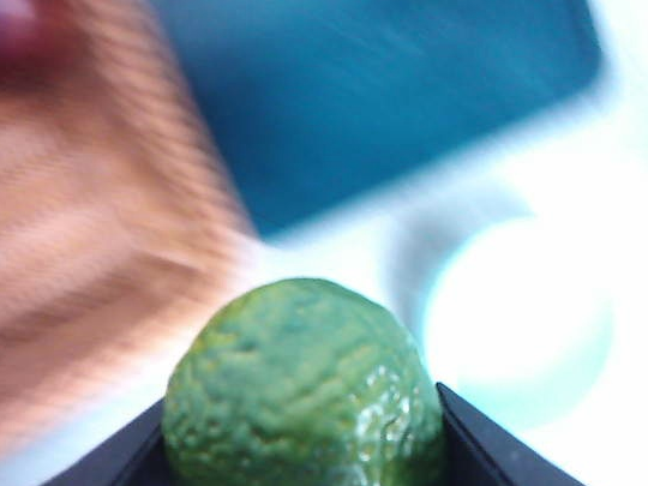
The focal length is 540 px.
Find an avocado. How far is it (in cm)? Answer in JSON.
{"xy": [306, 419], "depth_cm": 8.0}
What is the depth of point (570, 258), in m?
0.365
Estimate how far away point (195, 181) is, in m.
0.228
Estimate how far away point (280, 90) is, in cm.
30.2
